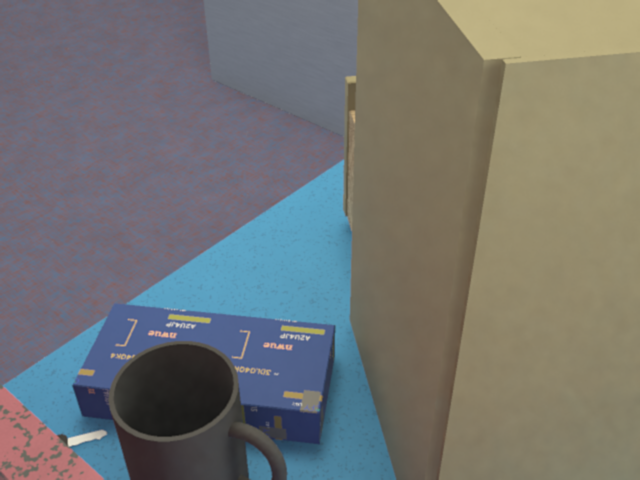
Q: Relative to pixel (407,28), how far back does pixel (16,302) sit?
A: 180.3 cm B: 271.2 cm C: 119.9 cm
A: C
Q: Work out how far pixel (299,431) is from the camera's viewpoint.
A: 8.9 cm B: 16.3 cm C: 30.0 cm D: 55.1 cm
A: D
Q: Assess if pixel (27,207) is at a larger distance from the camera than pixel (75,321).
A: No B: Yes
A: B
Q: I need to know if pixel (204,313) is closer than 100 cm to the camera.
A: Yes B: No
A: A
